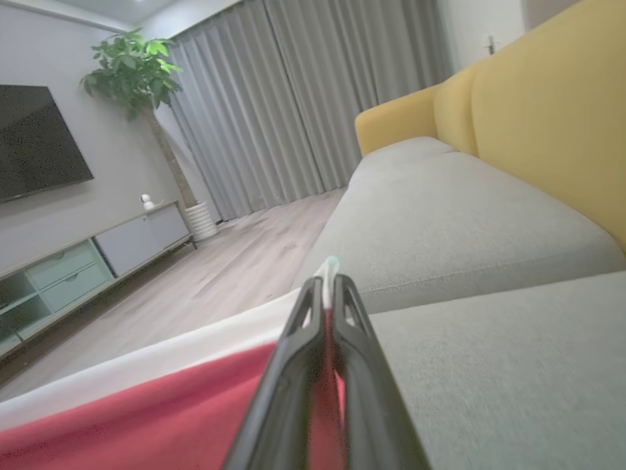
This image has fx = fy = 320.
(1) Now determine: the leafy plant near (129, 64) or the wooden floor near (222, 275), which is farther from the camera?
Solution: the leafy plant
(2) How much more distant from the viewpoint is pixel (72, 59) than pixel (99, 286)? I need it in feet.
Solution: 2.1ft
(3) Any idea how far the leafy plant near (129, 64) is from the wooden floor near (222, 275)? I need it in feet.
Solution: 6.9ft
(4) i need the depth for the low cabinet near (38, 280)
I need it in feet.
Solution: 6.0ft
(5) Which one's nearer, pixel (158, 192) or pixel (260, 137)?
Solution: pixel (158, 192)
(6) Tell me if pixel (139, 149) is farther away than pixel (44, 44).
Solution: yes
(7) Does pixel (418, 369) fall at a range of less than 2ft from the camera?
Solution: yes
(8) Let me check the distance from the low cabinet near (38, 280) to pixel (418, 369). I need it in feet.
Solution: 7.4ft
